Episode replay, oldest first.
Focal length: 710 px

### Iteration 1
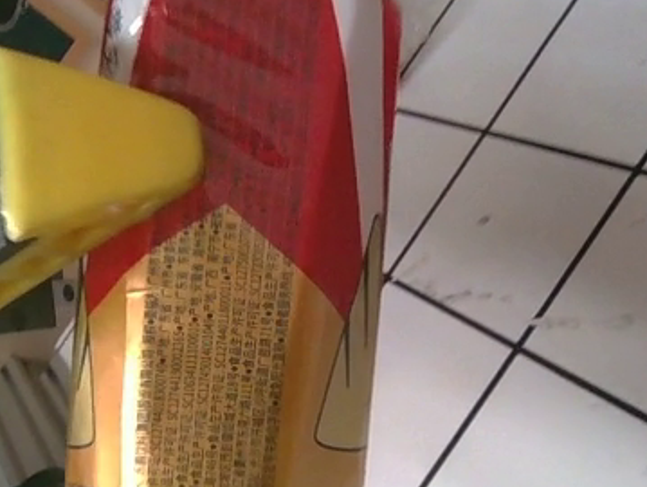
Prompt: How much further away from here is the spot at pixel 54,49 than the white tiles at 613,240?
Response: 31.5cm


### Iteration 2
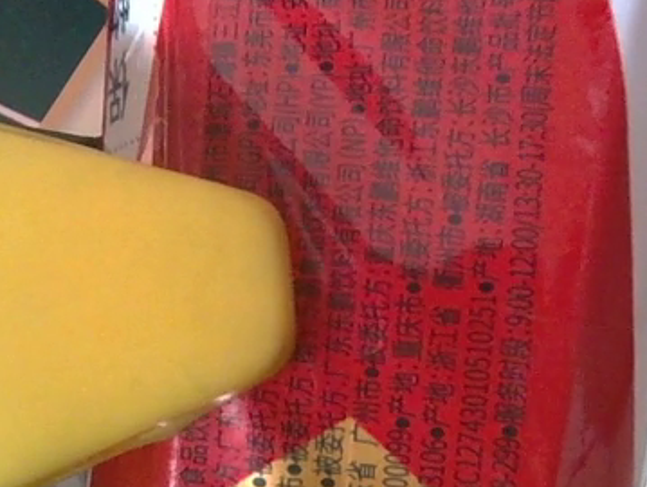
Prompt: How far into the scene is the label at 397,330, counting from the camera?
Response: 6.4cm

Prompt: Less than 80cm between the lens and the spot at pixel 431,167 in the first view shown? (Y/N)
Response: Y

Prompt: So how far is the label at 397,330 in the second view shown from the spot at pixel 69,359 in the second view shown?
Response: 2.8cm


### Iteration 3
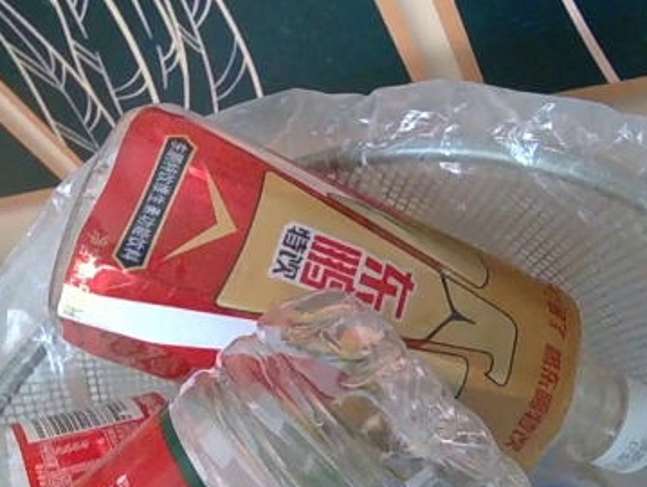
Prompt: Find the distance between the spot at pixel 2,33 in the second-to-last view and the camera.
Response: 54.2cm

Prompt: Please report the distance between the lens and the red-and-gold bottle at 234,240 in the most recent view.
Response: 17.5cm

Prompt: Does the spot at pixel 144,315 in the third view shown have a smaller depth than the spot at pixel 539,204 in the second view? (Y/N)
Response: N

